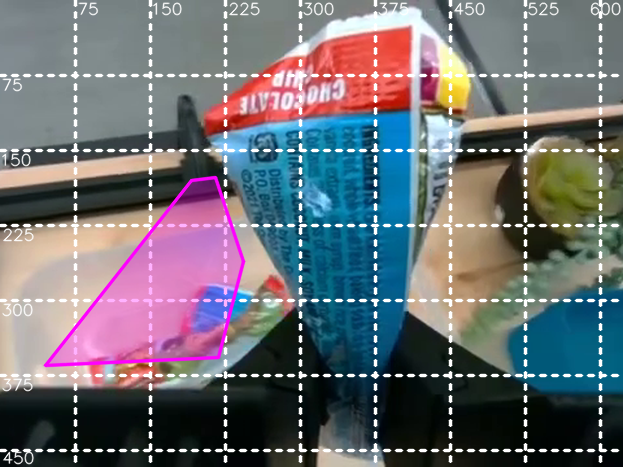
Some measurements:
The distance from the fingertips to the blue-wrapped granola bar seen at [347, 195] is 56 mm.
